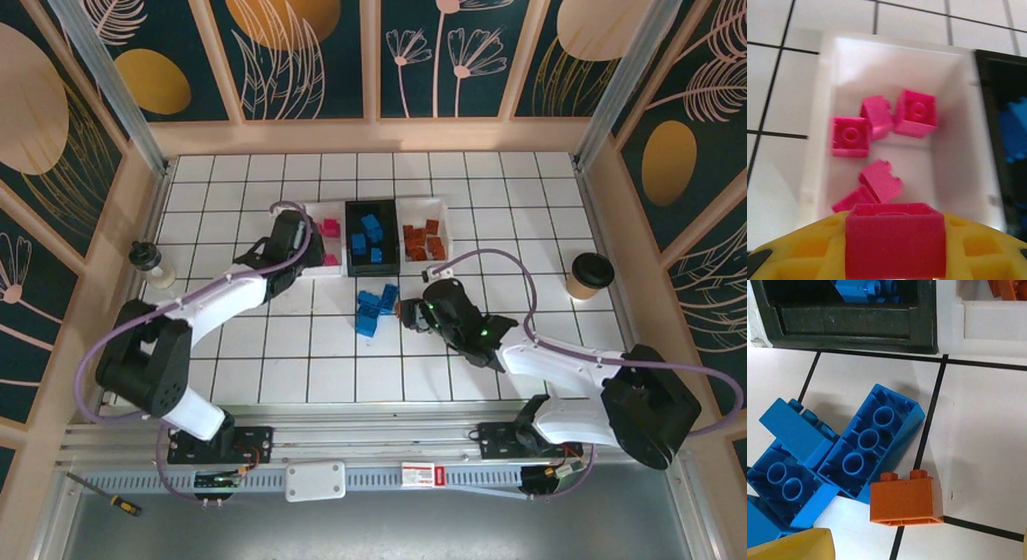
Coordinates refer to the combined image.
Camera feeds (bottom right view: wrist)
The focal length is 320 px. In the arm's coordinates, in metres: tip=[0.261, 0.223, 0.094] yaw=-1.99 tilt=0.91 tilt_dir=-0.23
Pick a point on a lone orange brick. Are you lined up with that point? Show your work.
Lone orange brick: pixel (906, 498)
Spot straight below the gripper: (965, 555)
Gap right in the image ≈ -0.023 m
Gap up in the image ≈ 0.025 m
Image right, in the arm's axes = (cos(yaw), sin(yaw)) = (cos(-1.99), sin(-1.99)) = (-0.407, -0.913)
Image up, in the arm's axes = (-sin(yaw), cos(yaw)) = (0.913, -0.407)
Move = gap right × image right + gap up × image up = -0.023 × (-0.407, -0.913) + 0.025 × (0.913, -0.407) = (0.032, 0.011) m
Goal = tip + move = (0.261, 0.223) + (0.032, 0.011) = (0.293, 0.234) m
Distance to move = √(0.032² + 0.011²) = 0.034 m
Lined up (within 0.02 m)? 0.034 ≥ 0.02, so no
